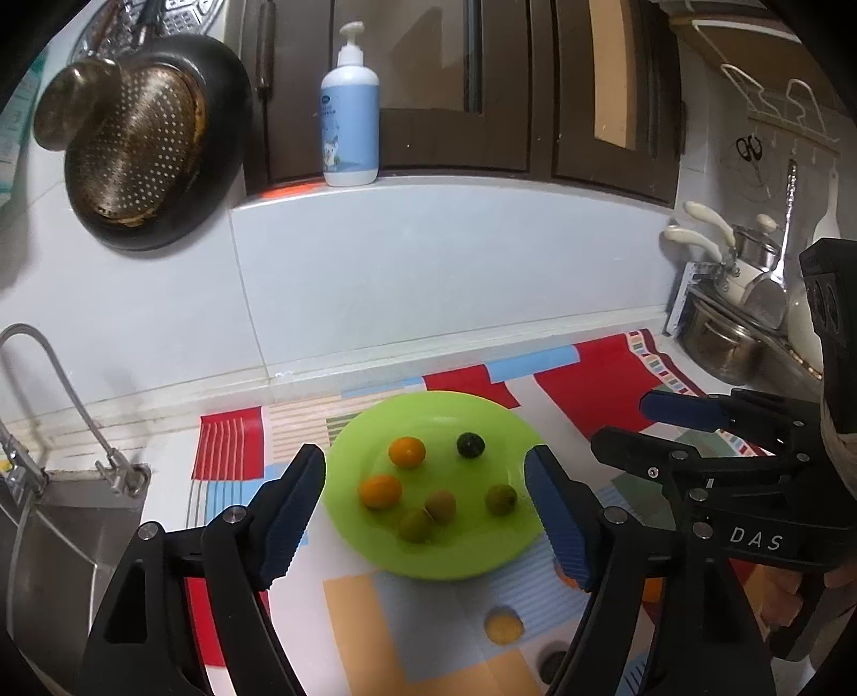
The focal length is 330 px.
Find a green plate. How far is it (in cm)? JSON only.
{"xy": [477, 542], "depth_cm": 24.2}
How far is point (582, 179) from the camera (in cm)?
40.7
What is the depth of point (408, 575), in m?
0.211
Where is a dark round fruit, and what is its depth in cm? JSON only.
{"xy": [471, 445], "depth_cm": 31.0}
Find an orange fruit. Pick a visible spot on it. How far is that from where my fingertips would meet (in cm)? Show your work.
Where the fingertips would meet: at (424, 449), depth: about 13.1 cm
Orange fruit: at (406, 453), depth: about 30.1 cm
Ahead = object depth - fingertip depth = 30.1 - 13.1 = 17.0 cm
Right of the fingertips: about -1.7 cm
Down from the fingertips: about 5.0 cm
Total distance = sqrt(ahead^2 + right^2 + down^2) = sqrt(17.0^2 + (-1.7)^2 + 5.0^2) = 17.8 cm
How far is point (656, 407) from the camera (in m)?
0.158
